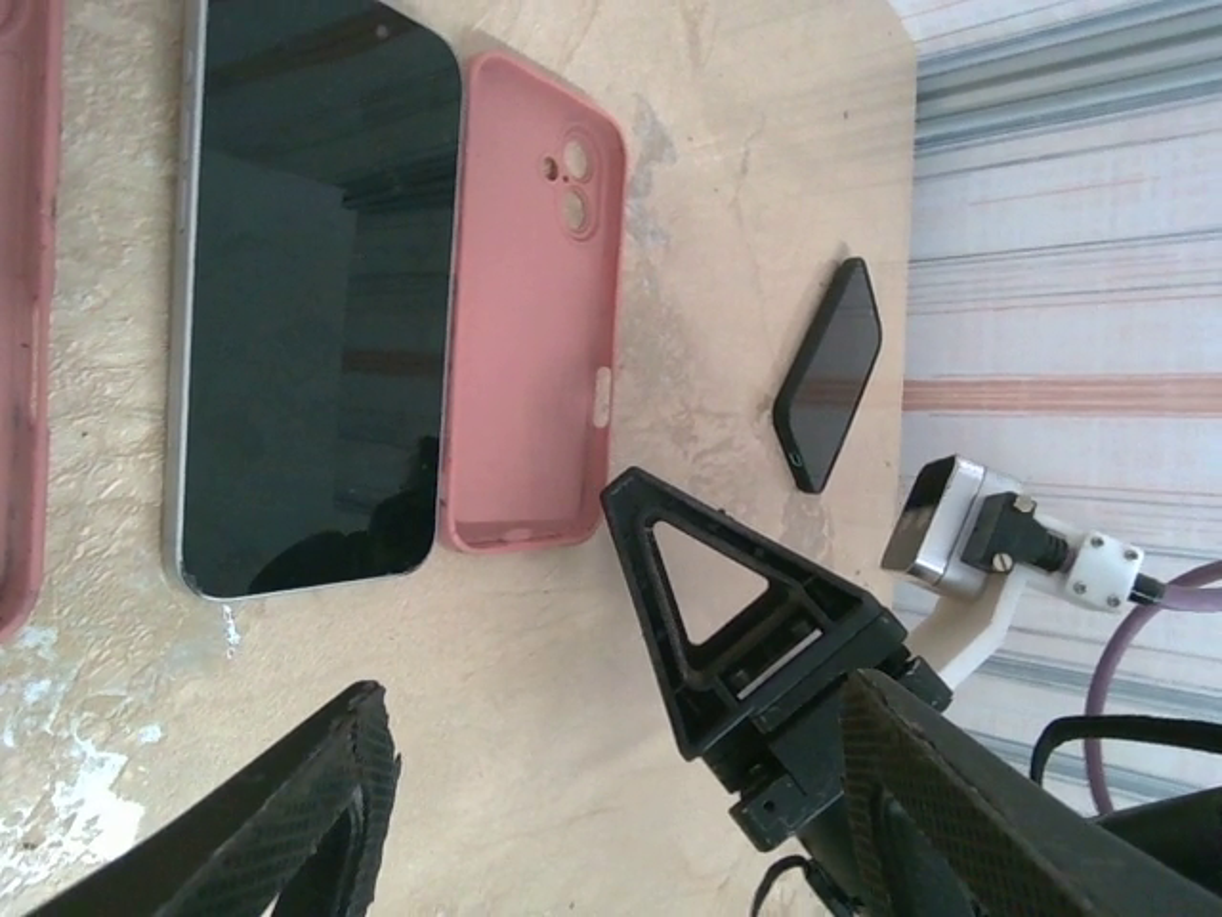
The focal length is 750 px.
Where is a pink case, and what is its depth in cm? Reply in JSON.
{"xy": [537, 272], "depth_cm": 25.0}
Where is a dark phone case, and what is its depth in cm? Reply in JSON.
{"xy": [808, 482], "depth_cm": 42.9}
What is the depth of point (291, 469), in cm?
17.6
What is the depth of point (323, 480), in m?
0.18
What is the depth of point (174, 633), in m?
0.16
